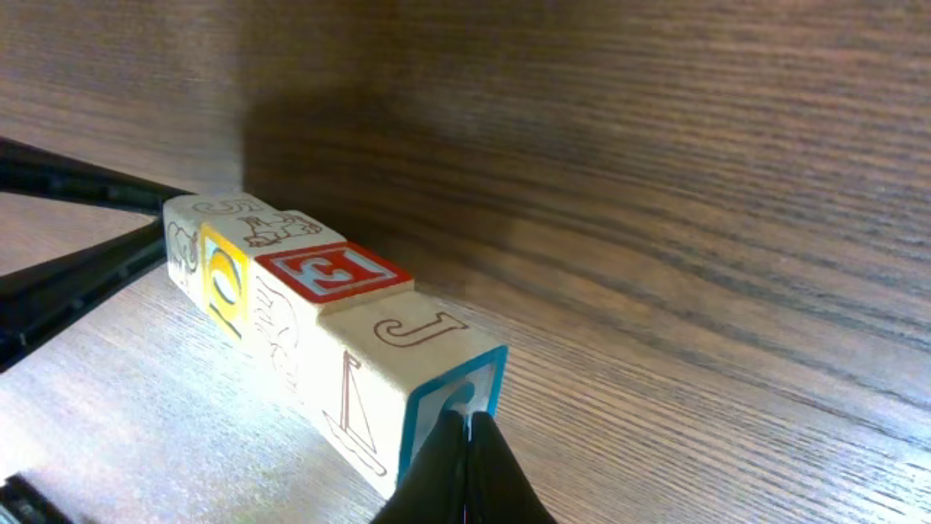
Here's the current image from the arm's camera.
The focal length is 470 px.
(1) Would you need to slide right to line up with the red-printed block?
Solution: No.
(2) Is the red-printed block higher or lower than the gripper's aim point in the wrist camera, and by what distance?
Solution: Up by 2.1 centimetres.
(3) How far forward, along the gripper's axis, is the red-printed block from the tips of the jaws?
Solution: 3.1 centimetres.
